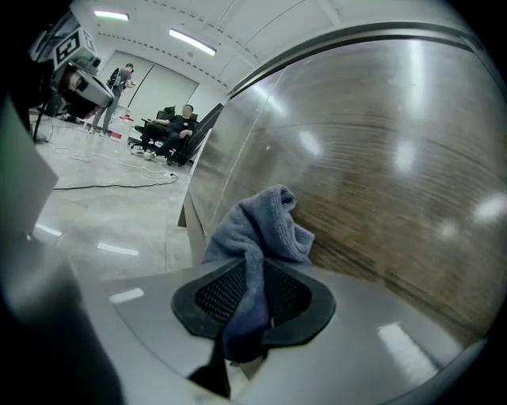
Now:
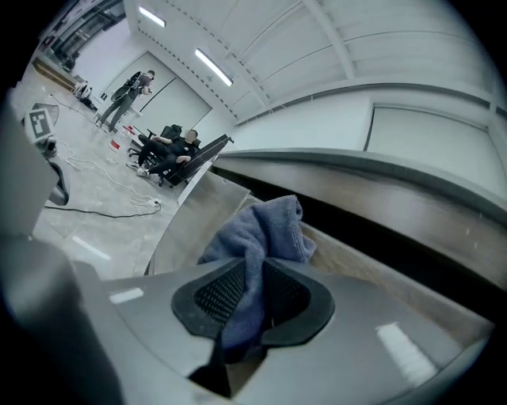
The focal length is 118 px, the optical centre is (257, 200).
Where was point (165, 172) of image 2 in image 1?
[171, 152]
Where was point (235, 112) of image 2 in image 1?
[224, 81]
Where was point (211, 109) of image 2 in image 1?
[199, 84]
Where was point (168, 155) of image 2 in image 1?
[170, 133]
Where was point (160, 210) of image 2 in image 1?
[177, 180]
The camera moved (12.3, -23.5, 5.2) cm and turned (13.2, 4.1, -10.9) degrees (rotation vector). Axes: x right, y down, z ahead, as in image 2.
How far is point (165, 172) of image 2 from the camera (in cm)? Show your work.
Match in image 1: (171, 152)
Lens distortion: too large to triangulate
Depth by eye ≈ 196.6 cm
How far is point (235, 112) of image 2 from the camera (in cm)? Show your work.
Match in image 1: (224, 81)
Lens distortion: too large to triangulate
Depth by eye ≈ 323.1 cm
